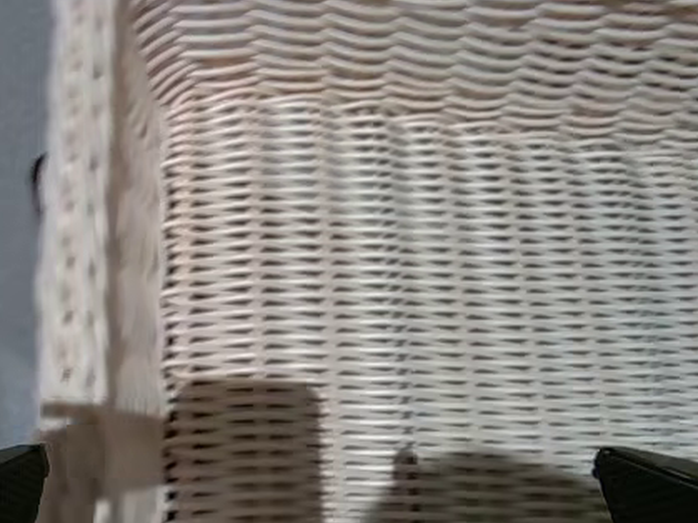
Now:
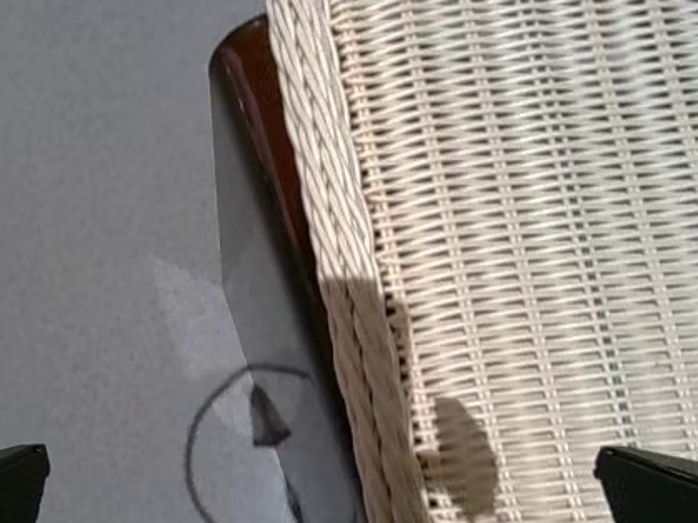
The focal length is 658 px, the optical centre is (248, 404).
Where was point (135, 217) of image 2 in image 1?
out of view
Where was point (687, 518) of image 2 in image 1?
on the gripper
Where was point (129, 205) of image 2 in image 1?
out of view
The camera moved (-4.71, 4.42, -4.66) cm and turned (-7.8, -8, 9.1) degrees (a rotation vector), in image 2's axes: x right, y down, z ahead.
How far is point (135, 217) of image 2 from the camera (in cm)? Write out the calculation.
In image 1: out of view, so can't triangulate
Depth ~ 61.0 cm
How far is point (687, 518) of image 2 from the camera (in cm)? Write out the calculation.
In image 1: it moves with the camera, so can't triangulate
Depth ~ 8.6 cm
